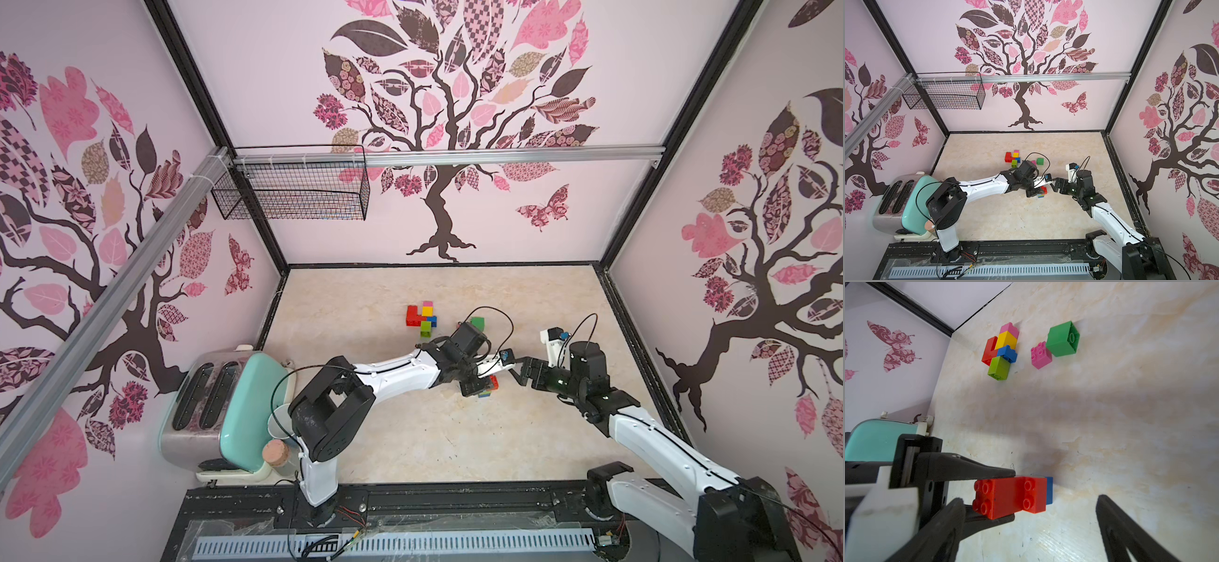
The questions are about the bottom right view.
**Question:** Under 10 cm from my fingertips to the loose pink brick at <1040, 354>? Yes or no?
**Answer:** no

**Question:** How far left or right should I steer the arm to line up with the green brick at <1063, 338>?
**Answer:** right: 4.7 cm

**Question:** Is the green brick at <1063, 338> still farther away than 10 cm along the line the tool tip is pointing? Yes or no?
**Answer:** yes

